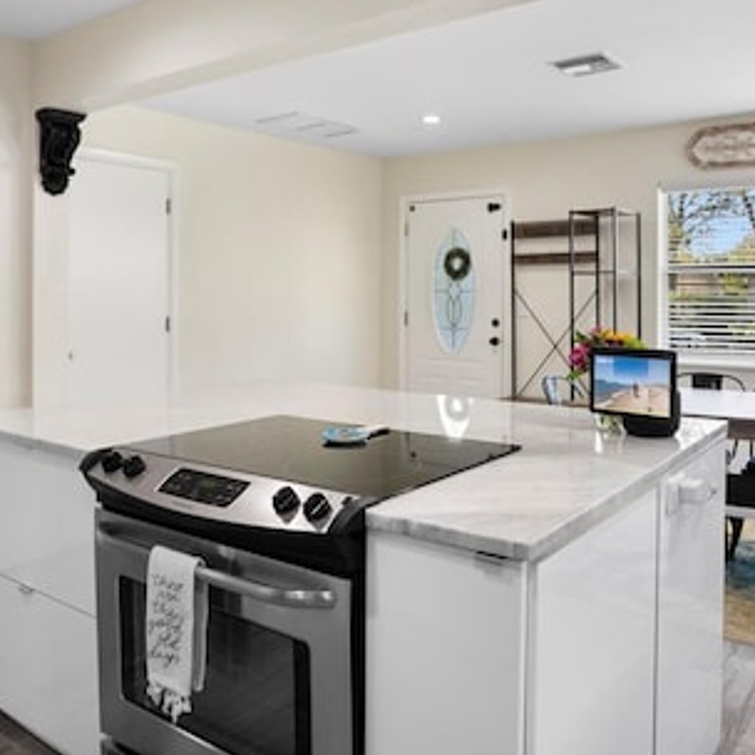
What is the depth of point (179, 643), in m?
1.552
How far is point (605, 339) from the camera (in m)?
2.047
